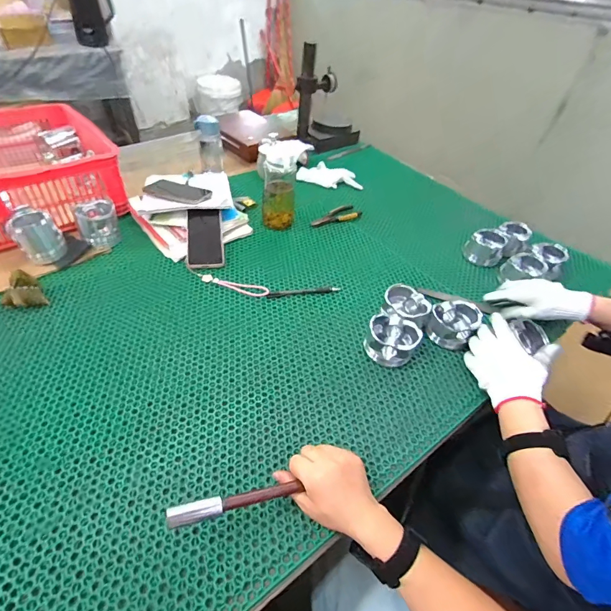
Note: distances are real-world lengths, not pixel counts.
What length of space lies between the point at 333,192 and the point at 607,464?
0.850 metres

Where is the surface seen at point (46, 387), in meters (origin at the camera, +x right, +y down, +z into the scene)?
(-0.401, 0.127, 0.517)

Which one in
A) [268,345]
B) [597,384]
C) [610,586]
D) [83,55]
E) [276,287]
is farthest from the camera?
[83,55]

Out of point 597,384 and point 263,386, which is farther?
point 597,384

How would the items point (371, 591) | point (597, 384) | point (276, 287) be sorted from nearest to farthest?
1. point (371, 591)
2. point (276, 287)
3. point (597, 384)

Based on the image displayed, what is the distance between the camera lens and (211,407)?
1.710ft

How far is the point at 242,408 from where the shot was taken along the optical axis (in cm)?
52.5

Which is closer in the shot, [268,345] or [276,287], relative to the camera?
[268,345]

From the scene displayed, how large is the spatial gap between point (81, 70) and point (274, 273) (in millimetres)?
1934

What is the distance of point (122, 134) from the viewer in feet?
7.702

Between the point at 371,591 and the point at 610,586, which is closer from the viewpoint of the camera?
the point at 610,586

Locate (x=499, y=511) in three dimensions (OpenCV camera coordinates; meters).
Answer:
(0.323, 0.347, 0.582)

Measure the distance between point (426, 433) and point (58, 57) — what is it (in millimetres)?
2347

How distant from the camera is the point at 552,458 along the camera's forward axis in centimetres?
43.9

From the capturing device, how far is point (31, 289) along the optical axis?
24.24 inches

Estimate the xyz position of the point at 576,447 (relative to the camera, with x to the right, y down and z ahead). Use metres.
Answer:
(0.452, 0.240, 0.596)

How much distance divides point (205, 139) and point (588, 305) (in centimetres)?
96.9

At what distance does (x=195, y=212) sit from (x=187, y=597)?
0.700 metres

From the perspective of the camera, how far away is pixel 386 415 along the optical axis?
541 mm

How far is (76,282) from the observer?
691 mm

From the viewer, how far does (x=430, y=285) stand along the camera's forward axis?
777mm

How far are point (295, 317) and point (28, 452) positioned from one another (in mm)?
456

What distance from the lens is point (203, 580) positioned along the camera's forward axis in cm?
36.8
